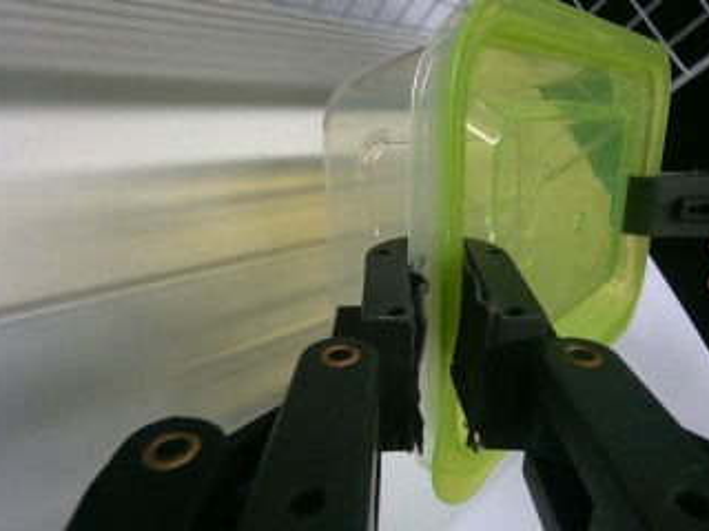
Q1. Give me the depth of the surface at (x=129, y=386).
A: 0.355 meters B: 0.084 meters C: 0.173 meters D: 0.731 meters
A1. C

Q2. Give me the depth of the surface at (x=630, y=100).
A: 0.595 meters B: 0.178 meters C: 0.098 meters D: 0.326 meters
A2. B

Q3. Give me the depth of the surface at (x=145, y=293).
A: 0.190 meters B: 0.389 meters C: 0.797 meters
A3. A

Q4. Give me the depth of the surface at (x=643, y=175).
A: 0.177 meters B: 0.064 meters C: 0.107 meters
A4. A

Q5. Give me the depth of the surface at (x=240, y=268).
A: 0.965 meters B: 0.455 meters C: 2.045 meters D: 0.215 meters
A5. D

Q6. Give me the depth of the surface at (x=517, y=189).
A: 0.103 meters B: 0.268 meters C: 0.166 meters D: 0.431 meters
A6. C

Q7. Distance of the surface at (x=9, y=47) from the lens?
A: 0.191 meters B: 0.349 meters C: 0.058 meters D: 0.105 meters
A7. A

